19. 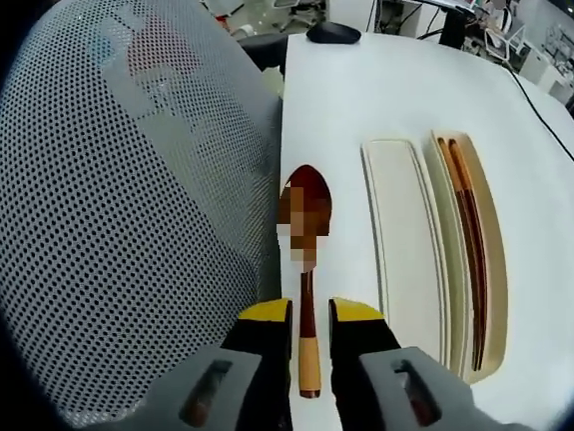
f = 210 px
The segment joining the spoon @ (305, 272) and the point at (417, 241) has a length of 9.5 cm.
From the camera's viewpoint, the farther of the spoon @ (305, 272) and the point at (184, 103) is the spoon @ (305, 272).
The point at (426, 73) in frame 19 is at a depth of 22.4 cm.
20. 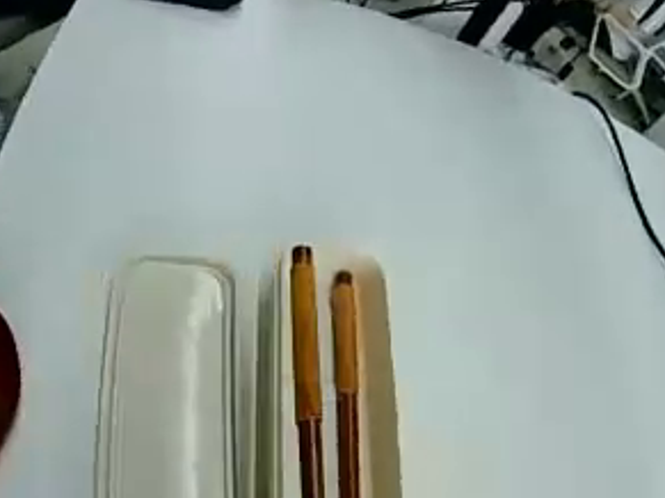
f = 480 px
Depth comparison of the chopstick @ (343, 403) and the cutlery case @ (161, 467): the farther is the chopstick.
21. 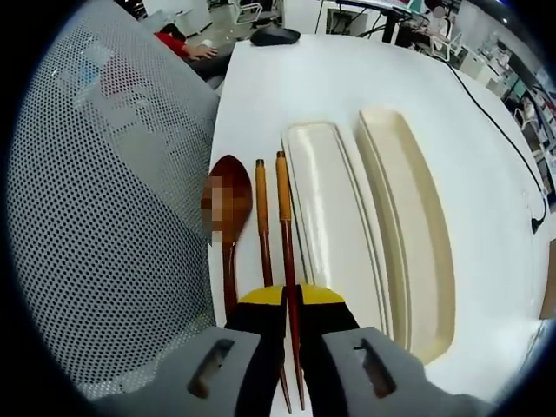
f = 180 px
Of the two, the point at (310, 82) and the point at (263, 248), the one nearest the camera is the point at (263, 248).
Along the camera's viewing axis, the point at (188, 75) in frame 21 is 15.6 cm out.
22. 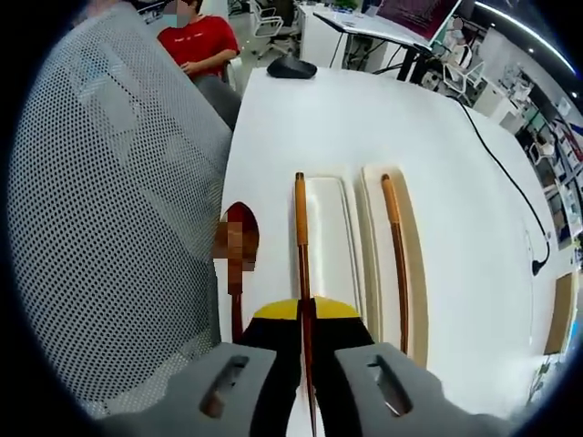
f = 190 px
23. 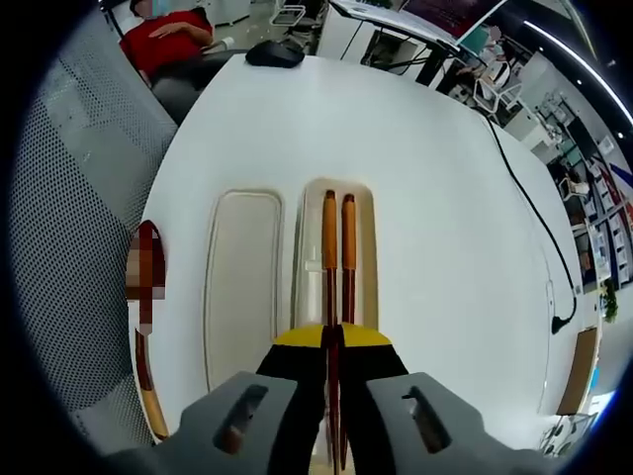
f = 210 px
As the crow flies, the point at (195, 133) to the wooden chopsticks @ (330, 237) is 18.6 cm.
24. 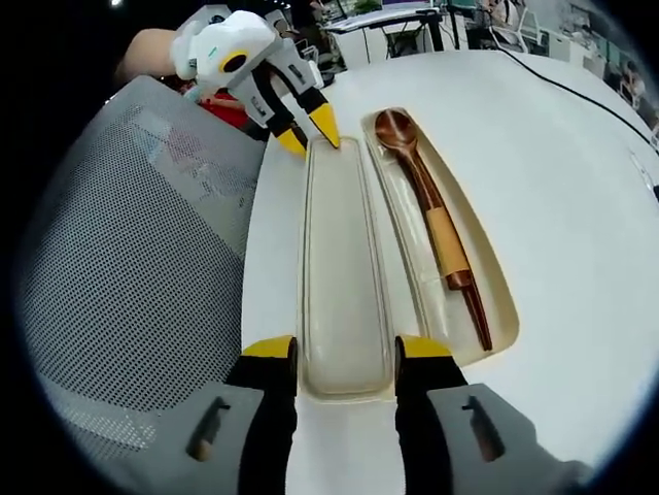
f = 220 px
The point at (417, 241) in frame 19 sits 14.9 cm from the camera.
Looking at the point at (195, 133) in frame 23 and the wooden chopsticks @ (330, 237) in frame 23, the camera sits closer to the wooden chopsticks @ (330, 237) in frame 23.
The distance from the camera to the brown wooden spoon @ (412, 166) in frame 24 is 16.0 cm.
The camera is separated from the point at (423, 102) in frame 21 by 19.2 cm.
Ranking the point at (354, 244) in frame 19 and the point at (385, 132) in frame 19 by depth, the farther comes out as the point at (385, 132) in frame 19.
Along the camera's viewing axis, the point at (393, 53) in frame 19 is 25.3 cm out.
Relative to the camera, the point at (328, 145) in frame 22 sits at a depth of 23.7 cm.
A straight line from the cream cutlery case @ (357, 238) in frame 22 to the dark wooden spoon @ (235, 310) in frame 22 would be 13.5 cm long.
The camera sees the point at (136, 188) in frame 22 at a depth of 10.7 cm.
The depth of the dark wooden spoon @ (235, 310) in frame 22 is 14.7 cm.
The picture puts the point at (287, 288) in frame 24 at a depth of 17.0 cm.
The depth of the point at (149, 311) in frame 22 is 10.0 cm.
